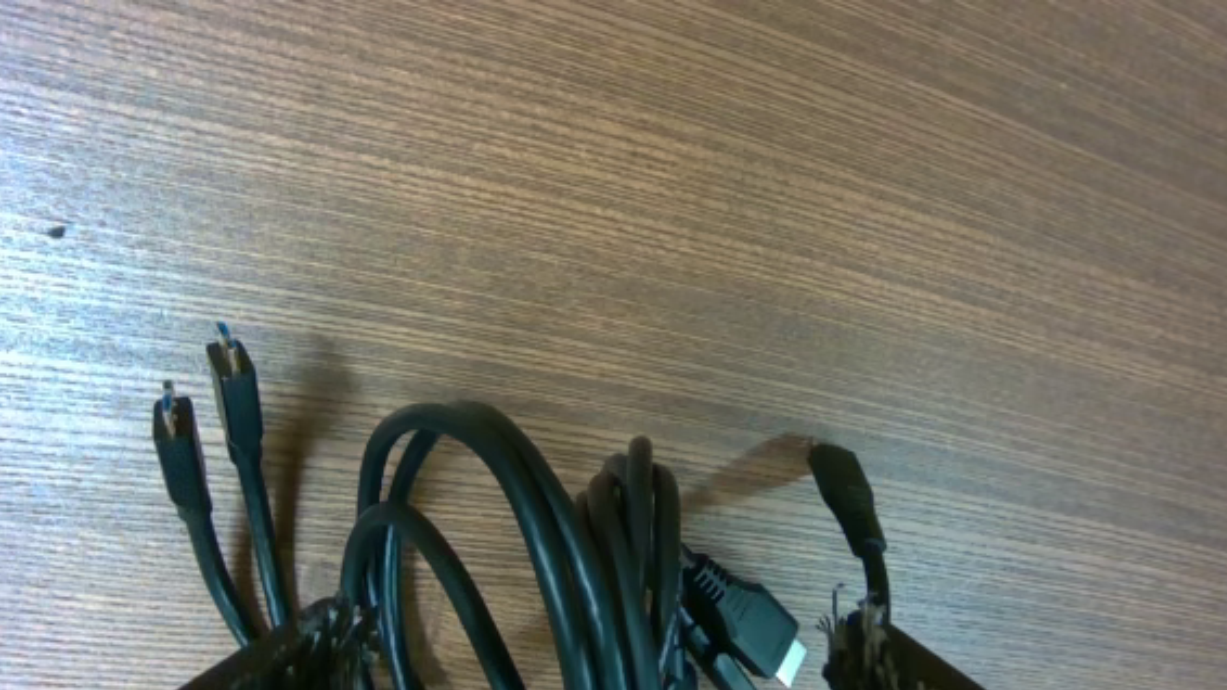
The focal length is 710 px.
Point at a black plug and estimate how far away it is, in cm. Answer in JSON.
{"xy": [746, 621], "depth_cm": 21.1}
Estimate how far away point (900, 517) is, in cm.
23.7
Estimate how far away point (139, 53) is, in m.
0.18
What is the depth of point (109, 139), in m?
0.18
